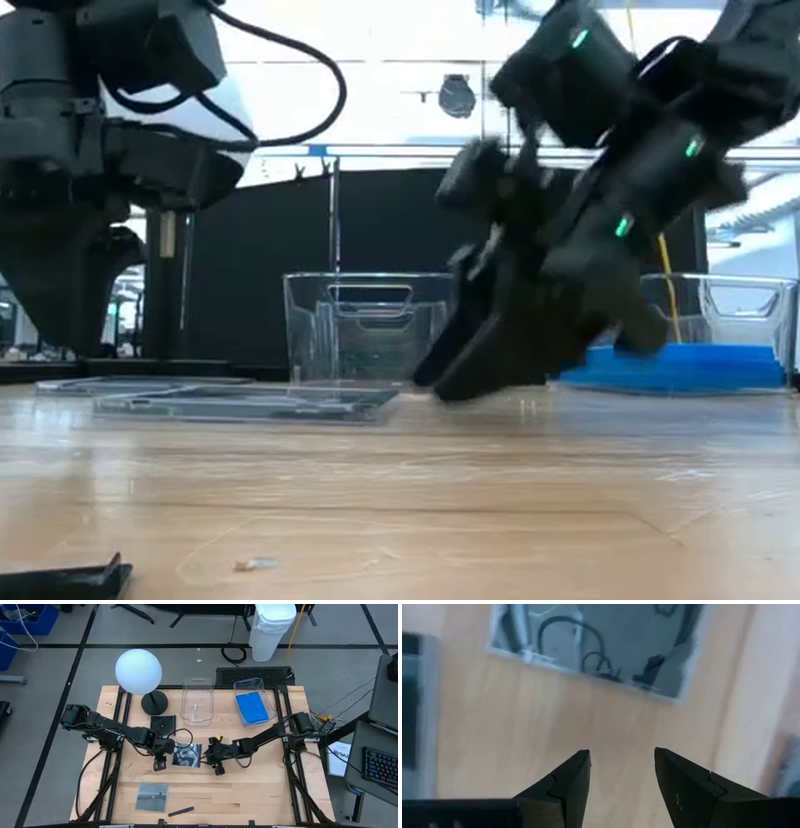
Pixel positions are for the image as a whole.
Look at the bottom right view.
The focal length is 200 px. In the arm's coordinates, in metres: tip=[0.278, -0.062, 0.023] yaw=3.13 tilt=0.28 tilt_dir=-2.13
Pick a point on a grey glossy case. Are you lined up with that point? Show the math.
Grey glossy case: at (595, 650)
Going straight down, the gripper lands at: (611, 742)
Error right in the image ≈ -0.012 m
Error up in the image ≈ 0.059 m
Image right, in the arm's axes = (cos(yaw), sin(yaw)) = (cos(3.13), sin(3.13)) = (-1.000, 0.012)
Image up, in the arm's axes = (-sin(yaw), cos(yaw)) = (-0.012, -1.000)
Move = error right × image right + error up × image up = -0.012 × (-1.000, 0.012) + 0.059 × (-0.012, -1.000) = (0.011, -0.059) m
Goal = tip + move = (0.278, -0.062) + (0.011, -0.059) = (0.289, -0.121) m
Length of the move = √(0.011² + (-0.059)²) = 0.060 m
Lined up (within 0.02 m)? 0.060 ≥ 0.02, so no
